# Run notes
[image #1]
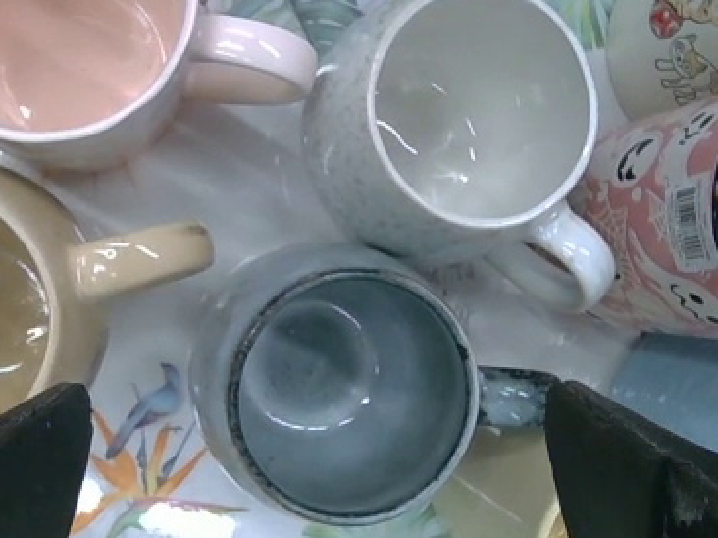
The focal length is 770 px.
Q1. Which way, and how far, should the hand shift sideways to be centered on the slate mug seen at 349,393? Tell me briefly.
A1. 12 mm to the right or so.

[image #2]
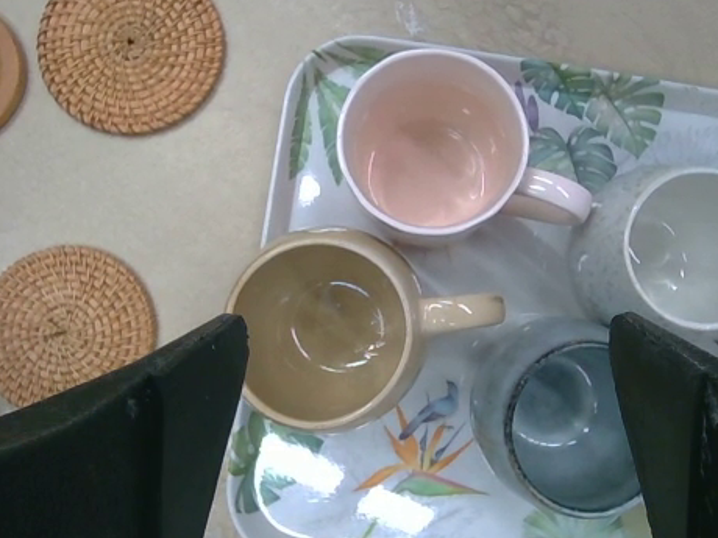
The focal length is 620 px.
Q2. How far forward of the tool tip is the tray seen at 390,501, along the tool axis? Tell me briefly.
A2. Roughly 32 mm ahead of the tips.

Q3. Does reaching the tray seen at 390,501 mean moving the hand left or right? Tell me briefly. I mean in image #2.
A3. Left for the tray seen at 390,501.

